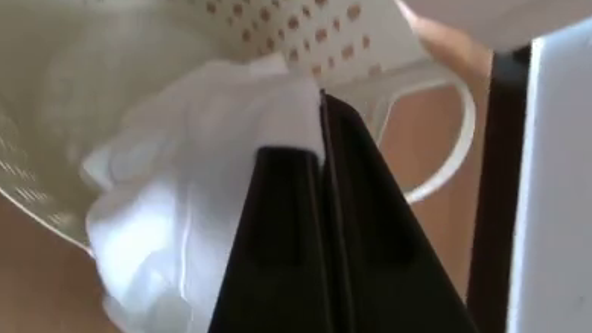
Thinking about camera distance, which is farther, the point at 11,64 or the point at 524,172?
the point at 524,172

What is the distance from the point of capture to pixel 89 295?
625 millimetres

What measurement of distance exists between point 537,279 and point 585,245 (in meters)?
0.089

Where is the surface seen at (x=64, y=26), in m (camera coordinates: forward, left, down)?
(0.595, 0.289, -0.175)

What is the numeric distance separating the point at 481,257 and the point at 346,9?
1.698ft

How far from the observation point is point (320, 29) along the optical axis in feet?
1.843

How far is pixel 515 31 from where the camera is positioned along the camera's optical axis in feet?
2.622

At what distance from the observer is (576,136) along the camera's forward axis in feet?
2.475

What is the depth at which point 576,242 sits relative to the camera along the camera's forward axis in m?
0.711

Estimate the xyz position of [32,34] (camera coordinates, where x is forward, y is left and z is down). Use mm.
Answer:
(548, 304, -153)

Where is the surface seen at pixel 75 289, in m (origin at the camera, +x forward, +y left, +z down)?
(0.619, 0.276, 0.153)

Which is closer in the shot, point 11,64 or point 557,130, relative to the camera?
point 11,64

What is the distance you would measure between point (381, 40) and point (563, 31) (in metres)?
0.476

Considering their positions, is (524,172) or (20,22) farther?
(524,172)

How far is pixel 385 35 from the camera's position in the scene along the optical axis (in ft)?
1.638

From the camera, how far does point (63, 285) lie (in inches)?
24.16

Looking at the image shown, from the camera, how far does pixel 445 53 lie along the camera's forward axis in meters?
0.864

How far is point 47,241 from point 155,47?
287 mm

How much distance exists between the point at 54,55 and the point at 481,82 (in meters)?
0.709

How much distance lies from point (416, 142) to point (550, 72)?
0.254 meters

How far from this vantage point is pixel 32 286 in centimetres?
60.0
